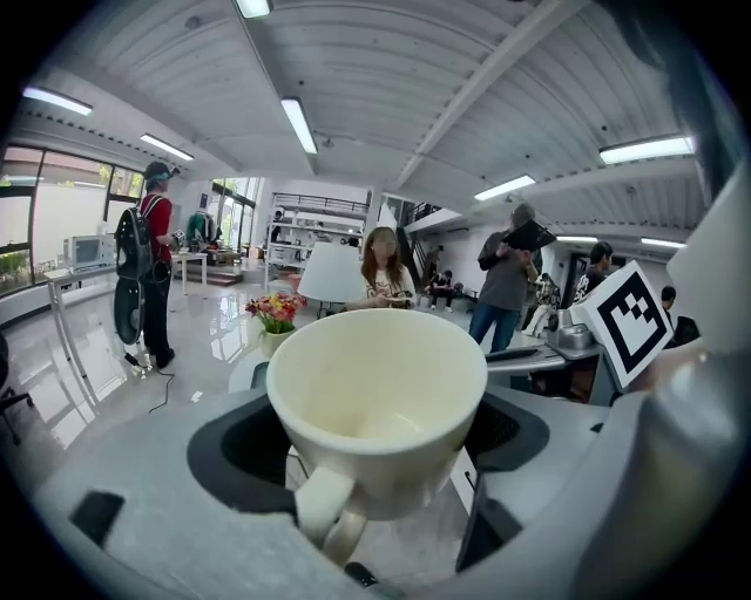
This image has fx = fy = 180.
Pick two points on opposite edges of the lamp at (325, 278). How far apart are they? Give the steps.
Physical span ≈ 18.2 cm
Endpoints: (300, 282), (359, 273)
Span in pixels = √((359 − 300)² + (282 − 273)²) = 60 px
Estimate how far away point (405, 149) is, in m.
2.22
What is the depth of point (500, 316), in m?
1.26
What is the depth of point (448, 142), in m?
1.91
